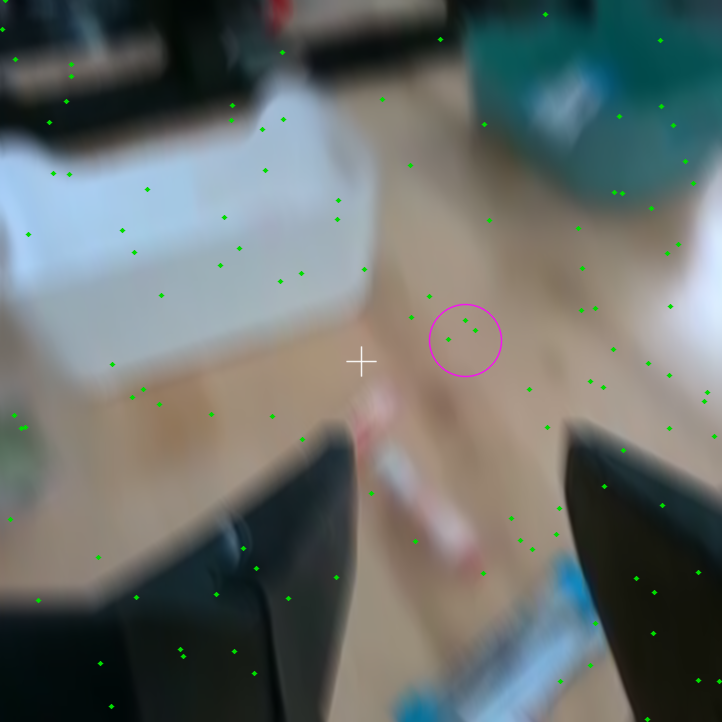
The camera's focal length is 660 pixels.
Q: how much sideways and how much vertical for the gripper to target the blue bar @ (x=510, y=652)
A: Correction is 2.4 cm right and 13.2 cm down.
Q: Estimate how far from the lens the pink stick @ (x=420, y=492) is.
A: Approximately 29.1 cm.
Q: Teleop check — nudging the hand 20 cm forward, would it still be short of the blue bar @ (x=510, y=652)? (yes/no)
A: no
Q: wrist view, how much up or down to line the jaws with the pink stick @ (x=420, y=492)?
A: I'd say 10.3 cm down.
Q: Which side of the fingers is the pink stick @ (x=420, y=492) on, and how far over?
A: I'd say 0.9 cm left.
